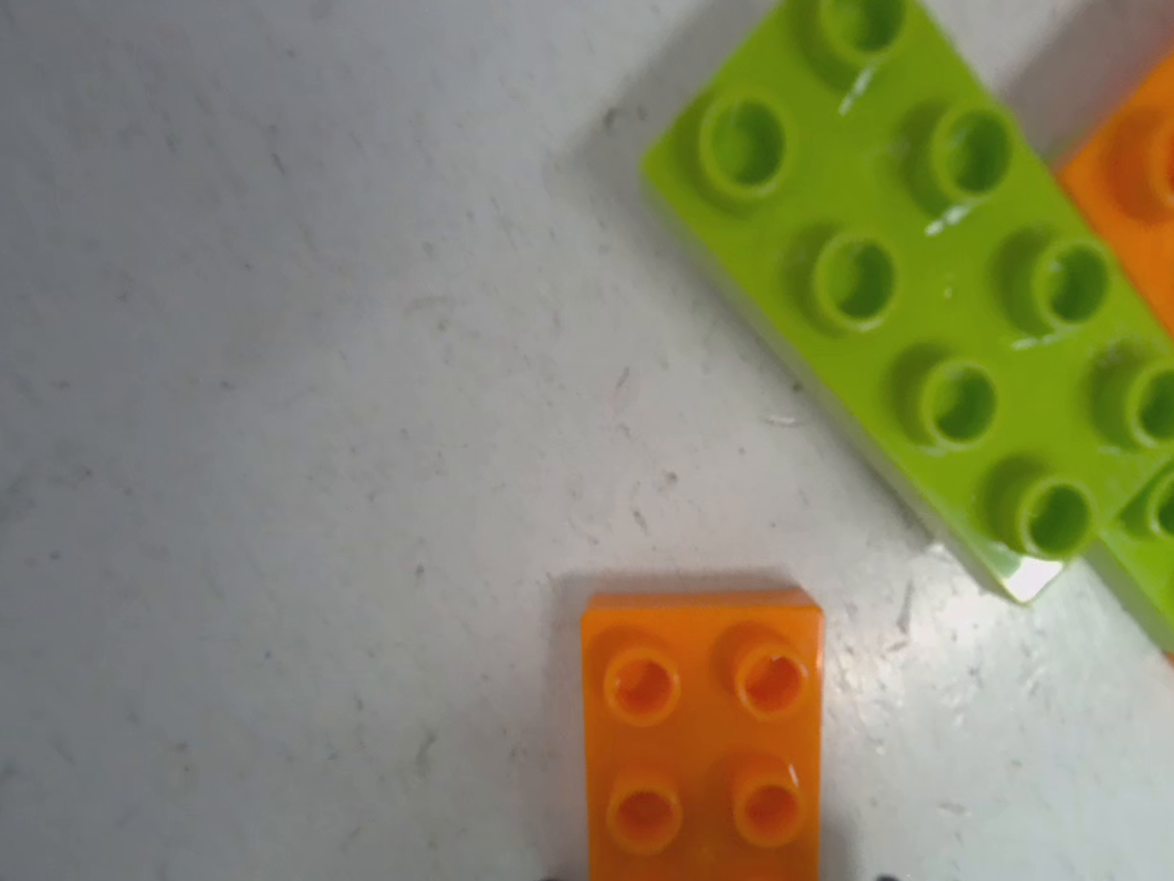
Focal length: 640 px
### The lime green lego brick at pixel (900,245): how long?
Approximately 0.062 metres.

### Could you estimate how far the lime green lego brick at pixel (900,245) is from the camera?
It's 0.069 metres away.

